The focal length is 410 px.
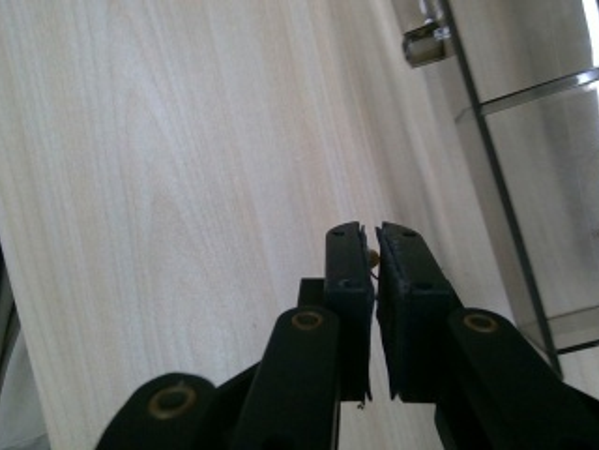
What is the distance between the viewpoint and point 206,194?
17.0 cm

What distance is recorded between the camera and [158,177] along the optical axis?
0.564 feet

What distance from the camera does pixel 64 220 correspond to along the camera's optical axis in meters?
0.175

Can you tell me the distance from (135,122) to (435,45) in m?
0.122

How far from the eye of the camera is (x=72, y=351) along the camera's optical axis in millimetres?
175

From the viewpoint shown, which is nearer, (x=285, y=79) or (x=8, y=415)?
(x=285, y=79)

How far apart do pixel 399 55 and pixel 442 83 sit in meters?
0.021

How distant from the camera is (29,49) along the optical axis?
177 millimetres

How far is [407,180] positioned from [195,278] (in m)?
0.095

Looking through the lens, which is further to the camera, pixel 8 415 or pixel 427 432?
pixel 8 415

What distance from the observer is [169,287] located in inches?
6.74

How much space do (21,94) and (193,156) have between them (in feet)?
0.253

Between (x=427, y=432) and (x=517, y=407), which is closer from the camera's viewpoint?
(x=517, y=407)

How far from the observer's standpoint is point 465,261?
161mm

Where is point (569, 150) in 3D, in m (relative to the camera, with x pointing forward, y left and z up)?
(0.157, -0.110, 0.030)

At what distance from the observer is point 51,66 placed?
0.577 feet

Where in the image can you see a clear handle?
[427,38]

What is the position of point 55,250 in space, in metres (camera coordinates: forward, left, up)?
(0.176, 0.101, -0.010)
